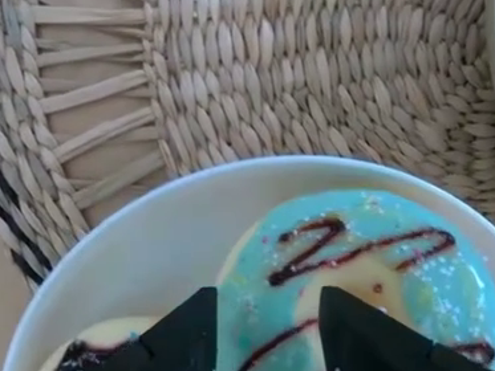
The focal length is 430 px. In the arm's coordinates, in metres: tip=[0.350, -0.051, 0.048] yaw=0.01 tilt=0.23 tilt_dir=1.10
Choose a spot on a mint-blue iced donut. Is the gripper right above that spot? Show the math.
Mint-blue iced donut: at (372, 286)
Where the gripper would land: (253, 302)
Error right in the picture ≈ 0.032 m
Error up in the picture ≈ 0.004 m
Picture right, in the arm's axes = (cos(yaw), sin(yaw)) = (cos(0.01), sin(0.01)) = (1.000, 0.010)
Picture up, in the arm's axes = (-sin(yaw), cos(yaw)) = (-0.010, 1.000)
Move = error right × picture right + error up × picture up = 0.032 × (1.000, 0.010) + 0.004 × (-0.010, 1.000) = (0.032, 0.004) m
New position = tip + move = (0.350, -0.051) + (0.032, 0.004) = (0.382, -0.047) m
Length of the move = √(0.032² + 0.004²) = 0.032 m
Lined up (within 0.02 m)? 0.032 ≥ 0.02, so no
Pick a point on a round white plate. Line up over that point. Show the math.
Round white plate: at (146, 247)
Where the gripper would land: (253, 302)
Error right in the picture ≈ -0.029 m
Error up in the picture ≈ 0.010 m
Picture right, in the arm's axes = (cos(yaw), sin(yaw)) = (cos(0.01), sin(0.01)) = (1.000, 0.010)
Picture up, in the arm's axes = (-sin(yaw), cos(yaw)) = (-0.010, 1.000)
Move = error right × picture right + error up × picture up = -0.029 × (1.000, 0.010) + 0.010 × (-0.010, 1.000) = (-0.029, 0.010) m
New position = tip + move = (0.350, -0.051) + (-0.029, 0.010) = (0.321, -0.041) m
Length of the move = √((-0.029)² + 0.010²) = 0.031 m
Lined up before the move (within 0.02 m)? 0.031 ≥ 0.02, so no
